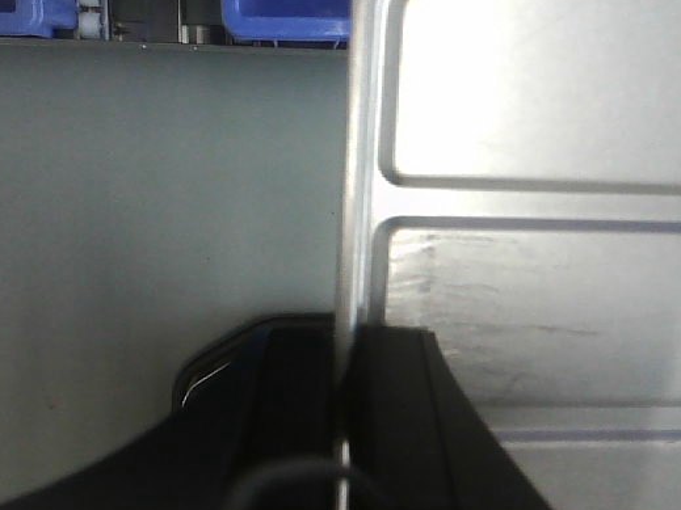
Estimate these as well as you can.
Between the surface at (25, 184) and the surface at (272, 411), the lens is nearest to the surface at (272, 411).
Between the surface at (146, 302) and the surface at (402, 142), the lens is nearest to the surface at (402, 142).
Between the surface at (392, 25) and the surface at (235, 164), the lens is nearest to the surface at (392, 25).
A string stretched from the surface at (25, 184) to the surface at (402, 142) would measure 91.9 centimetres.
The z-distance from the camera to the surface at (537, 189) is 12.3 centimetres.
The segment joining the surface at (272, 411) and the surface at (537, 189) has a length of 6.7 centimetres.
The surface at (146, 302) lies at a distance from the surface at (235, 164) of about 24.0 centimetres.
